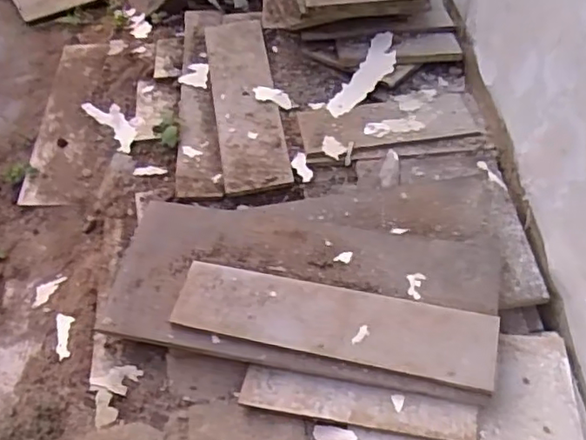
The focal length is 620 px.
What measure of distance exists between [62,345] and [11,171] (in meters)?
0.26

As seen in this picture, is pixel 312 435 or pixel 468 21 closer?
pixel 312 435

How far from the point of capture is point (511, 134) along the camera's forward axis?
2.111ft

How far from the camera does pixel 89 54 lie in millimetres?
893

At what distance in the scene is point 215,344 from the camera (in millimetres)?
549

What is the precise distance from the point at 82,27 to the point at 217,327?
609 mm

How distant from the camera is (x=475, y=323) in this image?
525 millimetres

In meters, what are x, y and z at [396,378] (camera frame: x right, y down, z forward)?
(0.085, 0.131, 0.514)

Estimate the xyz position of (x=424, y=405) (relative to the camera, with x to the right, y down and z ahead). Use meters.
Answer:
(0.108, 0.153, 0.511)

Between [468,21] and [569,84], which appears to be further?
[468,21]

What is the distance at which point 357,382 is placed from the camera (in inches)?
20.68

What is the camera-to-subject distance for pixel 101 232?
0.68 meters

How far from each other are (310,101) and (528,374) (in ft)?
1.32

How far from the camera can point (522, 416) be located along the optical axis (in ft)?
1.66

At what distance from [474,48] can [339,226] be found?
0.994 feet

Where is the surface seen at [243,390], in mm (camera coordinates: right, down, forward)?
(-43, 148, 541)

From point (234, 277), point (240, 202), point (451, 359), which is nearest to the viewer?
point (451, 359)

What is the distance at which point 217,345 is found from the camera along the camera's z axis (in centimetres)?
54.9

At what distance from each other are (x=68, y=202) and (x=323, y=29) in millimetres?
378

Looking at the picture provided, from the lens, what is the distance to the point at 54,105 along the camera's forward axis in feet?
2.69

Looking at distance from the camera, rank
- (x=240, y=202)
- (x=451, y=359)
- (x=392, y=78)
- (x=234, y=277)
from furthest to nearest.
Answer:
(x=392, y=78)
(x=240, y=202)
(x=234, y=277)
(x=451, y=359)

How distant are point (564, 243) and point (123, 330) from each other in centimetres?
40.2
